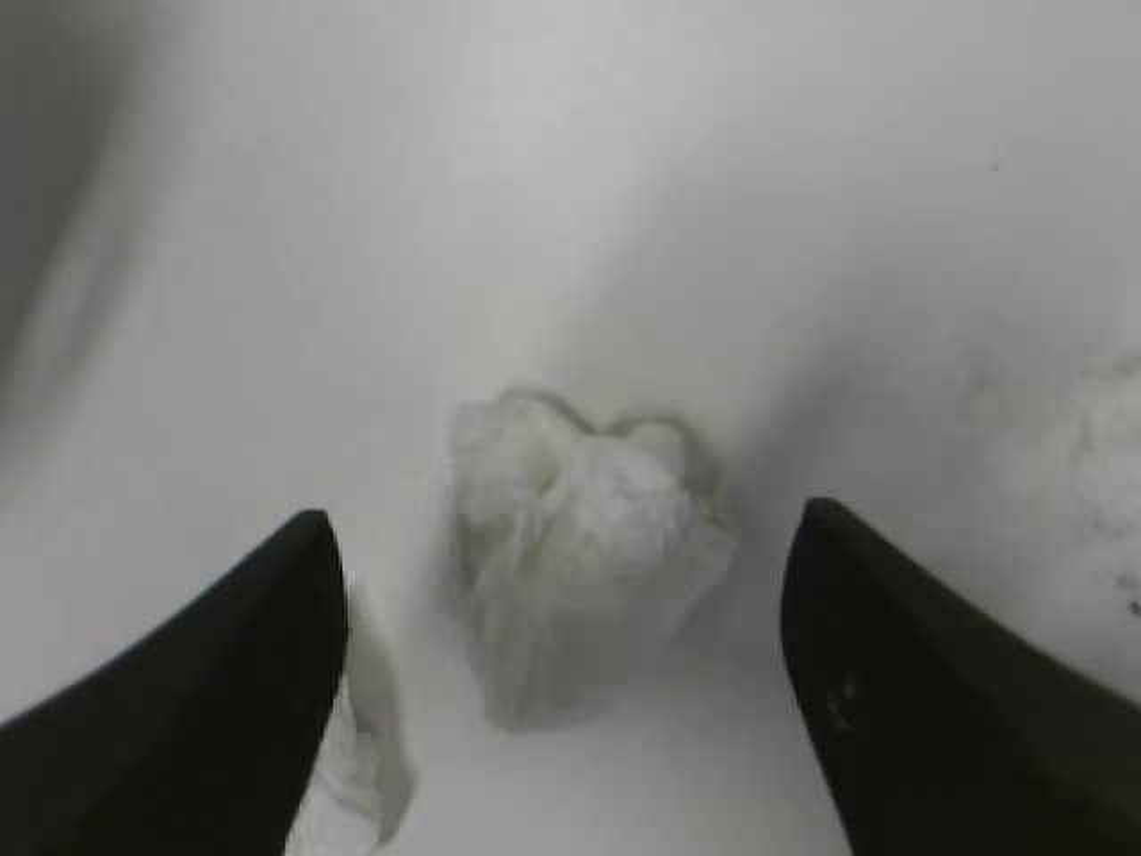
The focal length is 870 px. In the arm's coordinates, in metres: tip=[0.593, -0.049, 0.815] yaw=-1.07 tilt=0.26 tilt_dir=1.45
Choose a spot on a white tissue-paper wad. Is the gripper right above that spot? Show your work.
White tissue-paper wad: at (589, 544)
Where the gripper would land: (596, 504)
Offset right in the picture ≈ -0.001 m
Offset up in the picture ≈ -0.008 m
Picture right, in the arm's axes = (cos(yaw), sin(yaw)) = (cos(-1.07), sin(-1.07)) = (0.480, -0.877)
Picture up, in the arm's axes = (-sin(yaw), cos(yaw)) = (0.877, 0.480)
Move = offset right × picture right + offset up × picture up = -0.001 × (0.480, -0.877) + (-0.008) × (0.877, 0.480) = (-0.007, -0.003) m
New position = tip + move = (0.593, -0.049) + (-0.007, -0.003) = (0.586, -0.052) m
Length of the move = √((-0.007)² + (-0.003)²) = 0.008 m
Lined up (within 0.02 m)? 0.008 < 0.02, so yes
